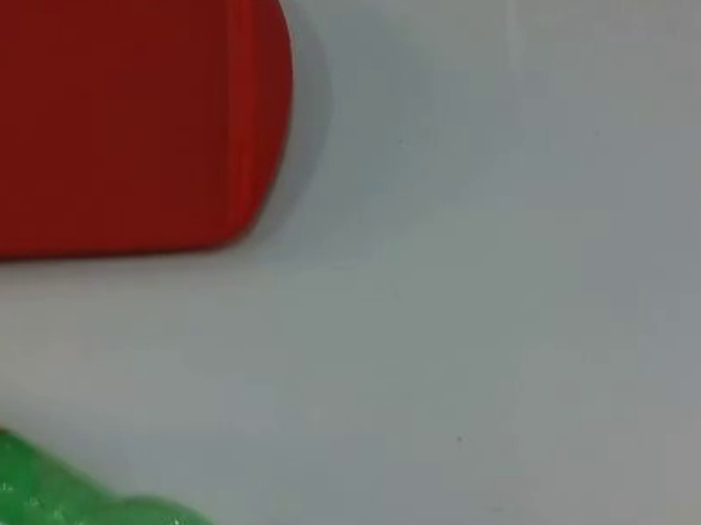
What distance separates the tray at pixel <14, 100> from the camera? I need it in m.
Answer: about 0.617 metres
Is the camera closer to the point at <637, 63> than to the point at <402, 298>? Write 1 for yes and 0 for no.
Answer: 0
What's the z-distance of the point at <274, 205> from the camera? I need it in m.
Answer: about 0.560 metres
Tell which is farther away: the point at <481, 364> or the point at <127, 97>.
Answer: the point at <127, 97>
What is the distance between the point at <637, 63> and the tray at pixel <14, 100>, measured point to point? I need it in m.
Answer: about 0.360 metres
